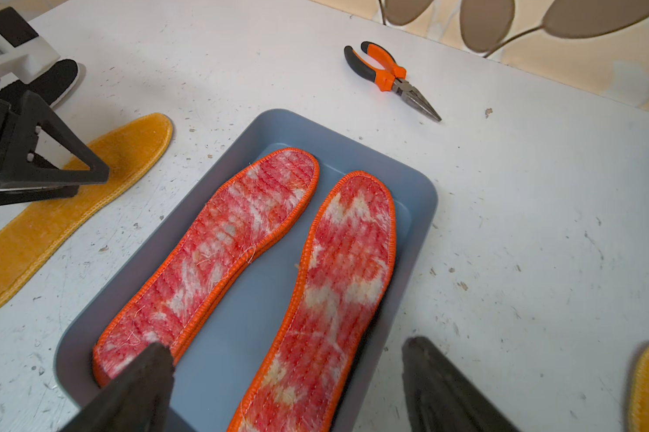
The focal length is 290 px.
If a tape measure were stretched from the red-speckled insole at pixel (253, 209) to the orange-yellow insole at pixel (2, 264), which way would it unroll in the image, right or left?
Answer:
left
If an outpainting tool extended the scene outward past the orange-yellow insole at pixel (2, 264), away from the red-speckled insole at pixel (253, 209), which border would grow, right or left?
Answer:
left
